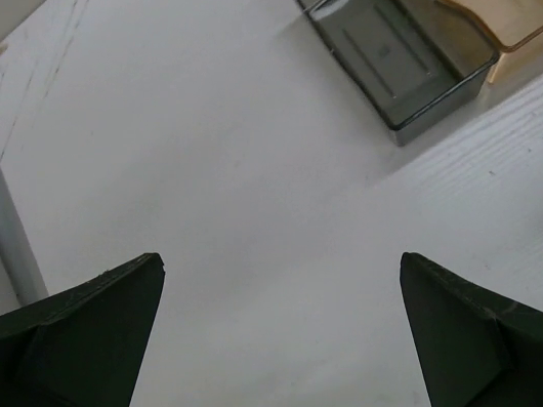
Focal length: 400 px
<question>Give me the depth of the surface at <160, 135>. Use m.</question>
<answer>0.397 m</answer>
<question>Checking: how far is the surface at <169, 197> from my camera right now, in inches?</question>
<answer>15.2 in</answer>
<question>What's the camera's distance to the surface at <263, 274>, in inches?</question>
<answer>13.5 in</answer>
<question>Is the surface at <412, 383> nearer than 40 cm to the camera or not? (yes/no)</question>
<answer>yes</answer>
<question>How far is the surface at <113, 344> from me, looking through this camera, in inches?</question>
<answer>4.5 in</answer>
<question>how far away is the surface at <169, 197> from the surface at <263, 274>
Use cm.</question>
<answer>11.9 cm</answer>
